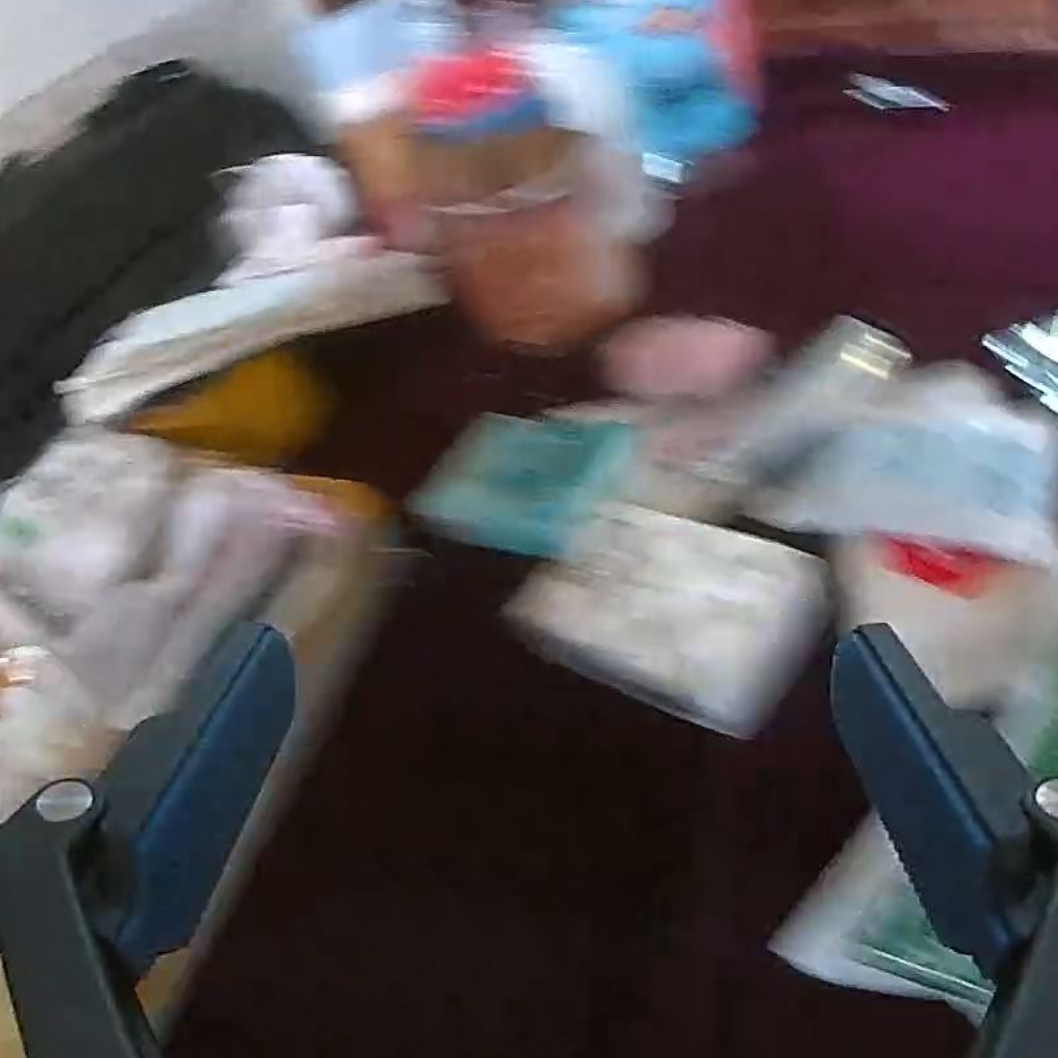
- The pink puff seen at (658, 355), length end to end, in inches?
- around 2.7 in
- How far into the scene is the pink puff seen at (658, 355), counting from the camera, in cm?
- around 31.5 cm
